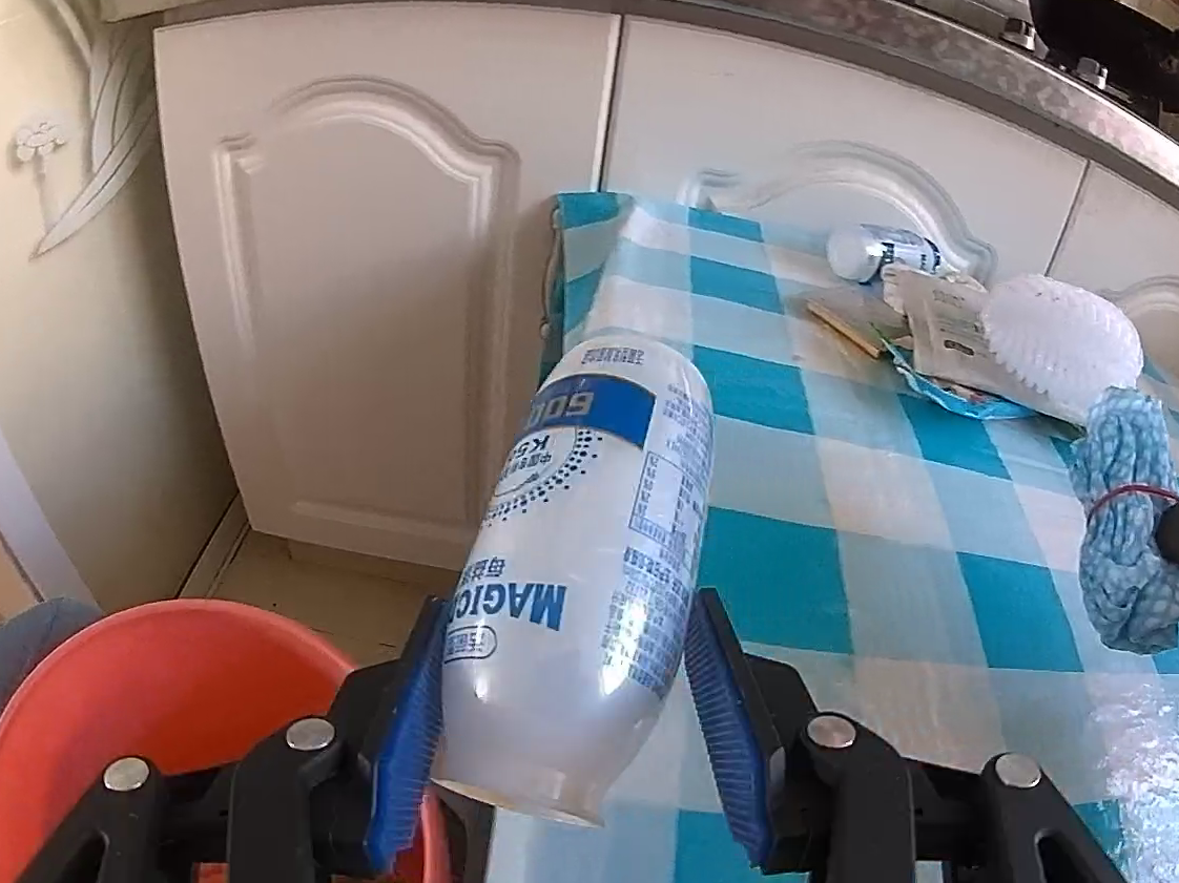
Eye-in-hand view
(1) Pushed sideways the long way to the frame's border, which border does the orange bin at (174, 682) hit, left or right?
Solution: Right.
(2) Rotating the image by a full turn, which half holds the orange bin at (174, 682), right or left?
Solution: Left.
